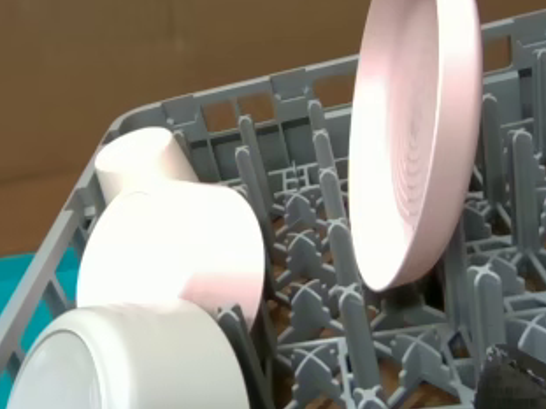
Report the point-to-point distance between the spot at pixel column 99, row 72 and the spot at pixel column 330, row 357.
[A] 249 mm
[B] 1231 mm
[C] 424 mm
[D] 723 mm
C
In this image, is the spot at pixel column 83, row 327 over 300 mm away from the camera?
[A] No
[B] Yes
A
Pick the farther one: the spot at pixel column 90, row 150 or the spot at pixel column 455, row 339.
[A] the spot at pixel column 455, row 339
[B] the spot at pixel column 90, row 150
B
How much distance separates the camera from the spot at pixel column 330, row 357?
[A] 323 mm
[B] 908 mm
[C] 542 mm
A
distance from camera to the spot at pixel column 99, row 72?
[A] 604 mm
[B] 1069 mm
A
